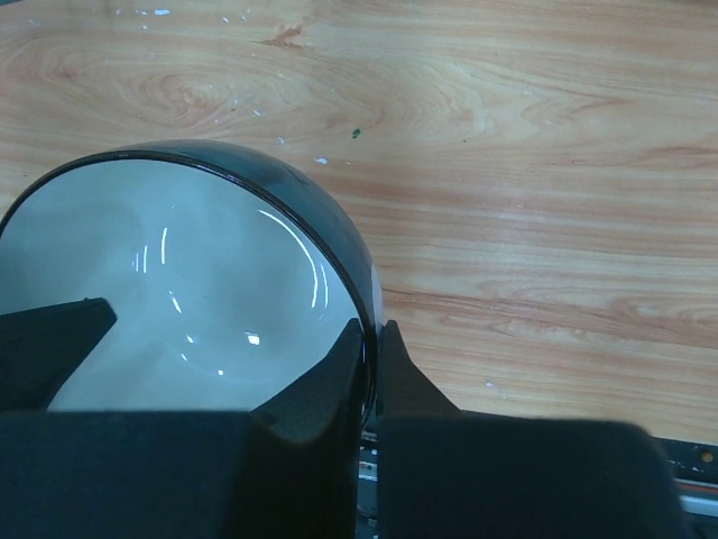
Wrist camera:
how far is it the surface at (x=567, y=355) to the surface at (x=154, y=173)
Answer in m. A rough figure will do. 0.23 m
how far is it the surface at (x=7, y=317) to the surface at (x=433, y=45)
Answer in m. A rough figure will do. 0.23 m
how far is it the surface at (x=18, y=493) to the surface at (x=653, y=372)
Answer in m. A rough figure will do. 0.31 m
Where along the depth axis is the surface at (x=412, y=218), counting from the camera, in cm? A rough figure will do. 28 cm
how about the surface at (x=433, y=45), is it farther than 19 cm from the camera Yep
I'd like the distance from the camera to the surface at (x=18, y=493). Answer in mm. 32 mm
